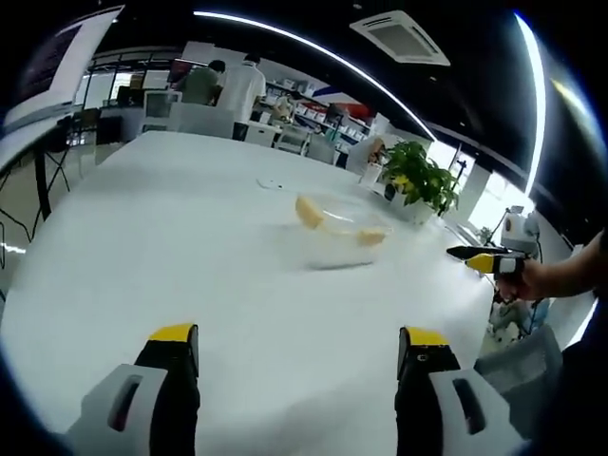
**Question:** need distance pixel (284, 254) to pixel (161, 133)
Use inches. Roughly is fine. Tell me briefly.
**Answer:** About 34in apart.

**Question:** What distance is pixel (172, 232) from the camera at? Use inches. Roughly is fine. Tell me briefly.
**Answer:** Approximately 9in.

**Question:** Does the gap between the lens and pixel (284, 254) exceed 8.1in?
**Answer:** Yes.

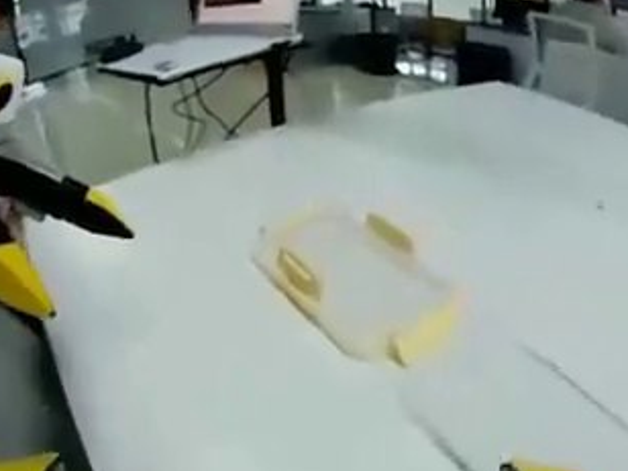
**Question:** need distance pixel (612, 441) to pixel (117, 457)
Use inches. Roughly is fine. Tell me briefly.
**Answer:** About 13in apart.

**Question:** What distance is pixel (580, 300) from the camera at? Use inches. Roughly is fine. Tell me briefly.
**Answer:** Approximately 13in.

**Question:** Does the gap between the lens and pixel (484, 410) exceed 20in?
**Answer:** No.

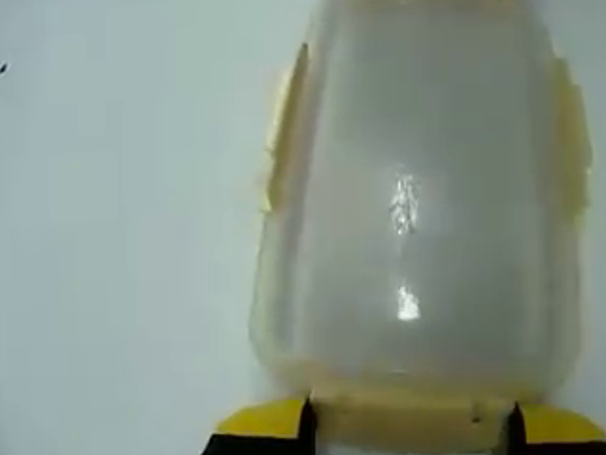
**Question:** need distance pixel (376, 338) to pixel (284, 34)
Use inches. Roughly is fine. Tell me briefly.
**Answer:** About 6in apart.

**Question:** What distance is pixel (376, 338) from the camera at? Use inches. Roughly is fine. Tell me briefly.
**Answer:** Approximately 5in.

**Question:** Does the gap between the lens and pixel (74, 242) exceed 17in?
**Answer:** No.

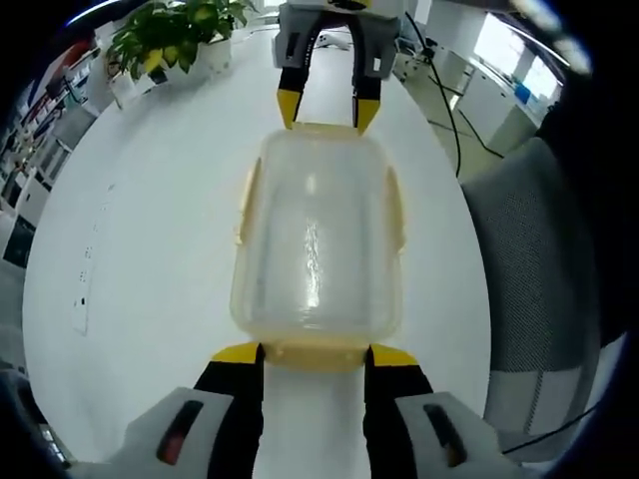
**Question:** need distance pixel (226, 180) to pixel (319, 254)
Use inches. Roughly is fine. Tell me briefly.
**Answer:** About 6in apart.

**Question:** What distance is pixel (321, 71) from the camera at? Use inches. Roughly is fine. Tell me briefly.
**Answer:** Approximately 15in.

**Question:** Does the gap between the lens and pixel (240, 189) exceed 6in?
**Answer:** Yes.

